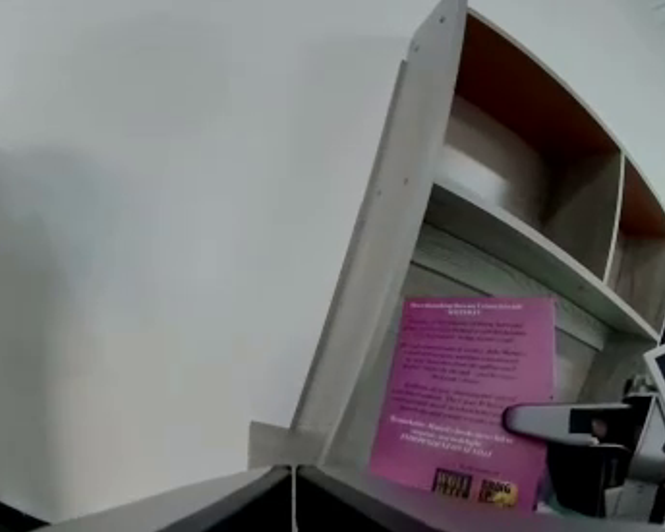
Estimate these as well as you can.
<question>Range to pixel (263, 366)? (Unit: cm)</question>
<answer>Around 35.7 centimetres.</answer>
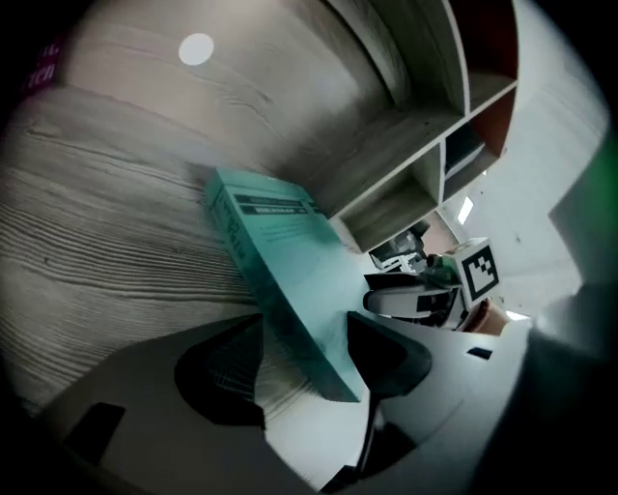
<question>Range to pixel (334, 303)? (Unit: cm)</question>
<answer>Around 13.4 centimetres.</answer>
